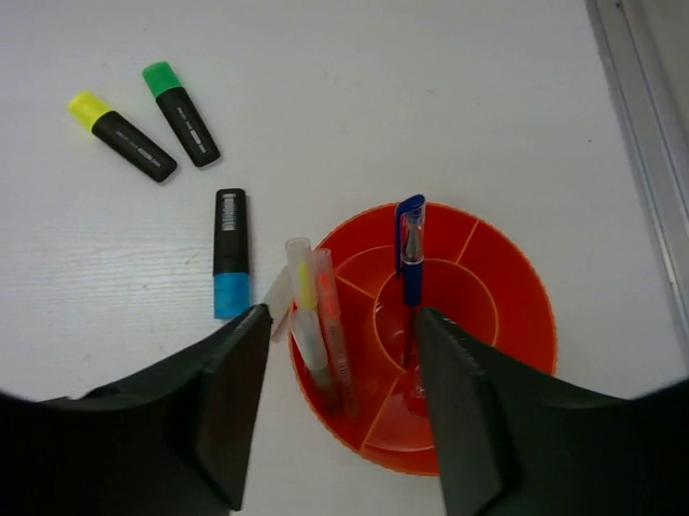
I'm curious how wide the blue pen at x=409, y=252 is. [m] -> Just about 0.013 m.
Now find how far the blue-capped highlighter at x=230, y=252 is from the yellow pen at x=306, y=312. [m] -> It's about 0.117 m.
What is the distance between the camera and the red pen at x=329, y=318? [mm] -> Depth: 240 mm.
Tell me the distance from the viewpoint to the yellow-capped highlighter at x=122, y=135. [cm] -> The depth is 34.4 cm.
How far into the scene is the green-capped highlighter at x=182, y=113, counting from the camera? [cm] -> The depth is 35.4 cm.
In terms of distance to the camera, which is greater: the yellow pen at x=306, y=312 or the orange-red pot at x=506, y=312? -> The farther one is the orange-red pot.
